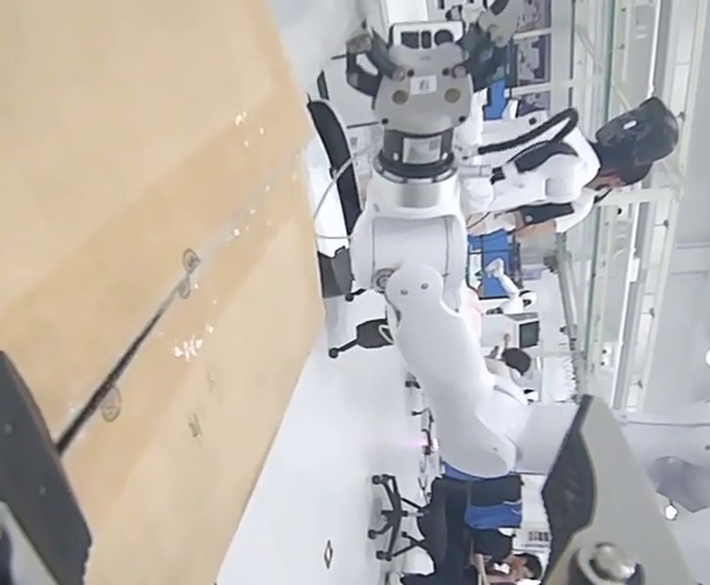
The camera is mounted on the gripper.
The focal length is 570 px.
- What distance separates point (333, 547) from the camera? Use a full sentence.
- Point (333, 547) has a depth from the camera of 326.2 cm.
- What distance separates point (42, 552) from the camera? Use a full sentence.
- Point (42, 552) has a depth from the camera of 8.3 cm.
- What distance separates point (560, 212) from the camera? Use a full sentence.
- Point (560, 212) has a depth from the camera of 208.2 cm.
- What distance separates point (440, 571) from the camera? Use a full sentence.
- Point (440, 571) has a depth from the camera of 375.3 cm.
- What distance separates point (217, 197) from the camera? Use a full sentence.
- Point (217, 197) has a depth from the camera of 23.8 cm.
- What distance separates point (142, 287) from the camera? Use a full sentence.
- Point (142, 287) has a depth from the camera of 18.1 cm.
